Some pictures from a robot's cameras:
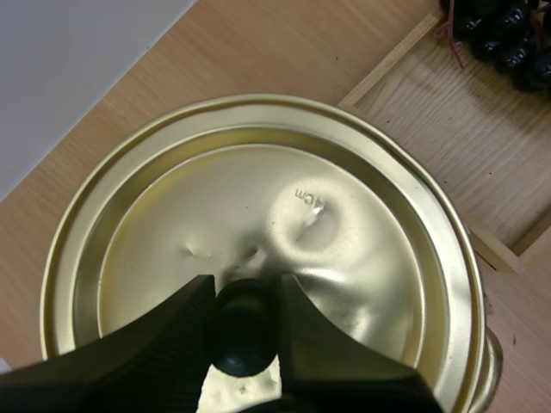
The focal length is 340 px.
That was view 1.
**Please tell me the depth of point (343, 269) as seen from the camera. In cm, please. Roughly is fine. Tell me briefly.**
I'd say 13 centimetres.

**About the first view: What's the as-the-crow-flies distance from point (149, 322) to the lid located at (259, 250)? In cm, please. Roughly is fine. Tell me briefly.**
That's roughly 6 centimetres.

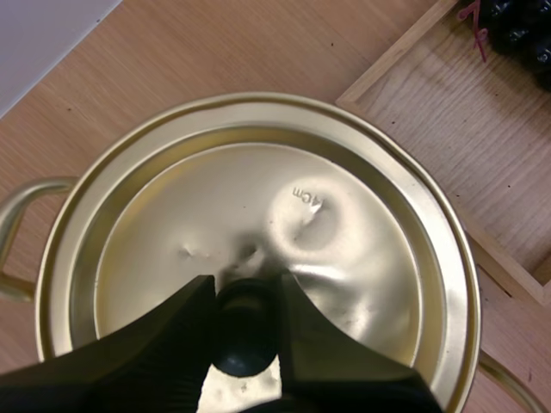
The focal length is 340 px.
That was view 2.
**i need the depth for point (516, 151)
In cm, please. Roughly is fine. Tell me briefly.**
About 20 centimetres.

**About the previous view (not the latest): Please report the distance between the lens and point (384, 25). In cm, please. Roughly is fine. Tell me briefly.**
Maybe 25 centimetres.

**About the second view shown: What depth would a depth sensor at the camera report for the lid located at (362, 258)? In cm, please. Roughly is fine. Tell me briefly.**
13 centimetres, roughly.

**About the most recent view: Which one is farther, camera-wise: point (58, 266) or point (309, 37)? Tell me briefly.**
Probably point (309, 37).

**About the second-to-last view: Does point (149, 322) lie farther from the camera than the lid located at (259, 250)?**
no

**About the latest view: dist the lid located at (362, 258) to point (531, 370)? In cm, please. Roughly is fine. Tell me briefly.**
~16 centimetres

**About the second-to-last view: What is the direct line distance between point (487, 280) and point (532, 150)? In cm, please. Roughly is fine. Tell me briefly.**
My estimate is 10 centimetres.

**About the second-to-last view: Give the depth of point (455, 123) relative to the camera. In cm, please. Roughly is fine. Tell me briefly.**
I'd say 23 centimetres.

